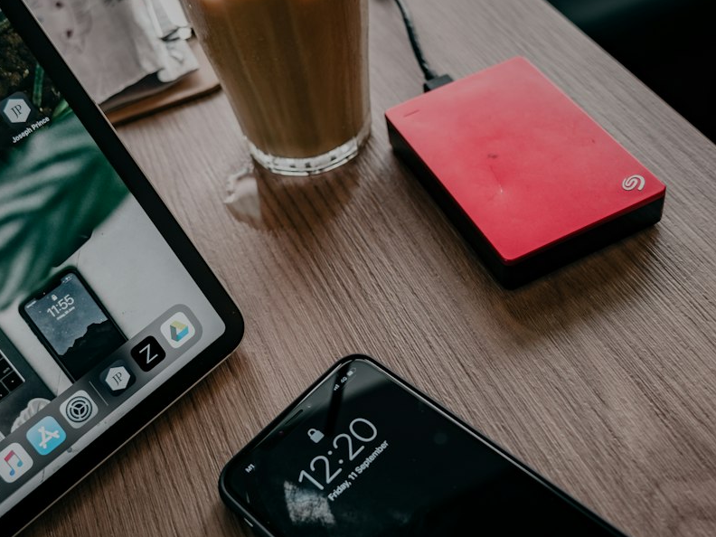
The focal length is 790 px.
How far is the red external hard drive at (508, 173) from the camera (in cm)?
43.1
